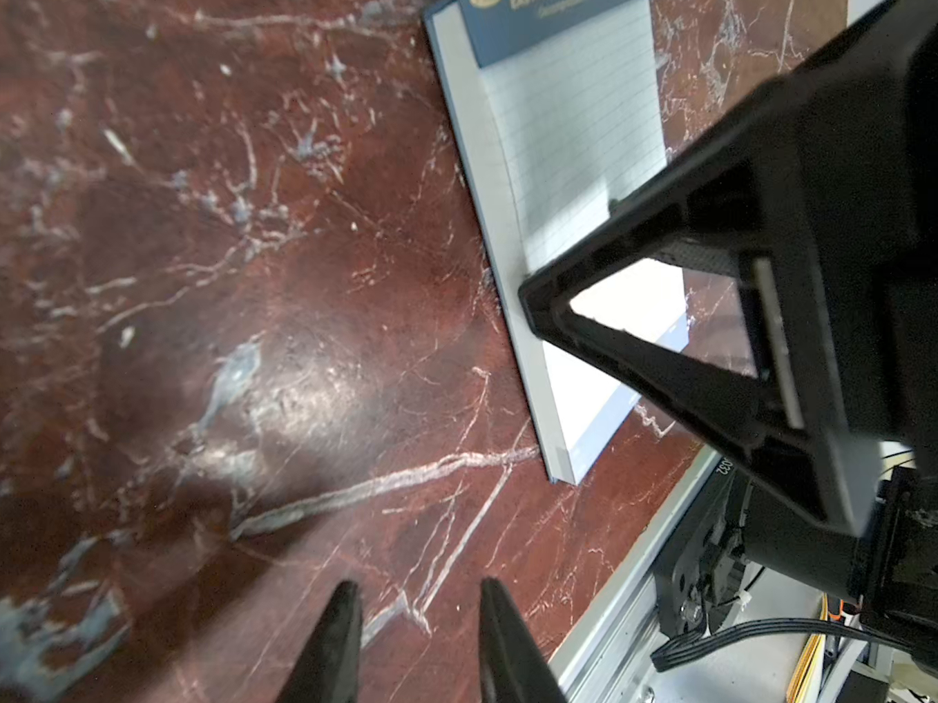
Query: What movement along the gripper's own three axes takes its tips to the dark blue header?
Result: right 0.026 m; up 0.105 m; forward 0.082 m
